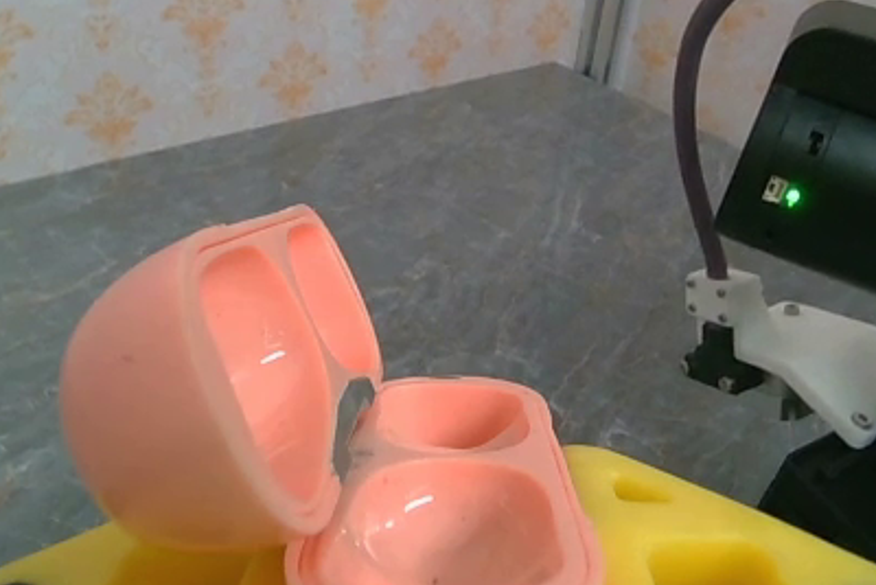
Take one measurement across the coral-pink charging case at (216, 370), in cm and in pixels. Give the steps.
Real size: about 2.2 cm
Endpoints: (184, 239), (260, 543)
Apparent size = sqrt((260 - 184)^2 + (543 - 239)^2) = 313 px
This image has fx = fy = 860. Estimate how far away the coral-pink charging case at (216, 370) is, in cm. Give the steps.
Depth = focal length * real size / apparent size = 860 * 2.2 / 313 = 6.0 cm
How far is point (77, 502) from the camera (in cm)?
34.3
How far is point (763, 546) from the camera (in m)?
0.067
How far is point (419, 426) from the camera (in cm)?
9.2
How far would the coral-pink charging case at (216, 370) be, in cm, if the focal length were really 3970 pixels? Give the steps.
Depth = focal length * real size / apparent size = 3970 * 2.2 / 313 = 27.9 cm
